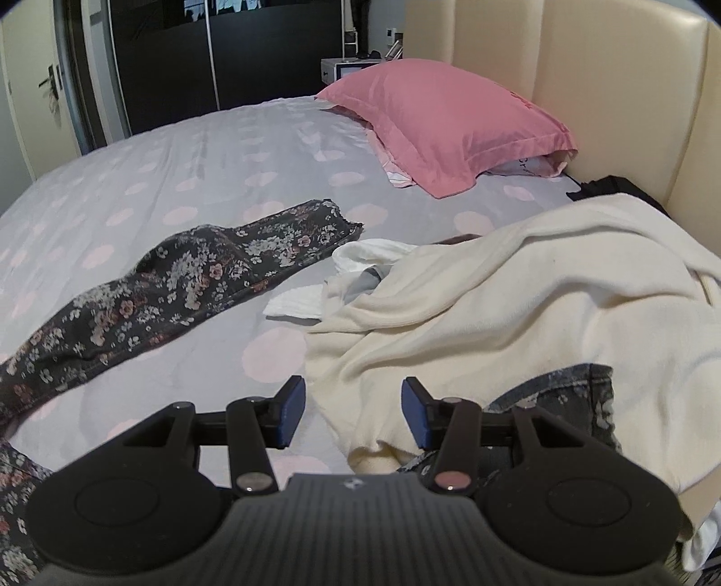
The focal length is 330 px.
**How far off is pixel <400, 435> from whoever took this picture? A rough figure will do. Write numbers in words.**
twenty centimetres

**Which of pixel <202, 304> and pixel <303, 61> is at the front, depth-wise?**
pixel <202, 304>

**Which is at a greater distance from the camera, pixel <516, 495> or pixel <435, 374>?**
pixel <435, 374>

**I need to know if pixel <401, 311> is closer than 70 centimetres to the camera. True or false?**
true

